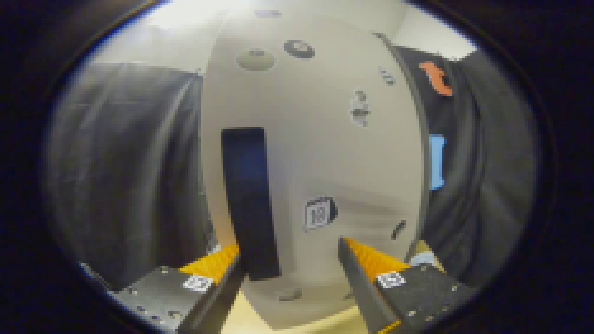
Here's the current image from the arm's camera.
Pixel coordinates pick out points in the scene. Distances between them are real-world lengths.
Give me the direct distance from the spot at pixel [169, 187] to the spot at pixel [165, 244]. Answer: 26.9 cm
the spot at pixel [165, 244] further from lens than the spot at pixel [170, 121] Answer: no
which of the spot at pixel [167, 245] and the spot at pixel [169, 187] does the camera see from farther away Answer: Looks like the spot at pixel [169, 187].
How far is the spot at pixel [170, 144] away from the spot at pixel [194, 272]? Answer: Roughly 68.1 cm.
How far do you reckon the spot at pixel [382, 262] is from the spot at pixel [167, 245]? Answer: Estimated: 69.5 cm.
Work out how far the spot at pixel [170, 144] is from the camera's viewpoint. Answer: Approximately 53.7 cm.
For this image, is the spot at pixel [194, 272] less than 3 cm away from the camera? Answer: no
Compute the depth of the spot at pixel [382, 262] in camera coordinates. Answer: I'd estimate 8.5 cm.
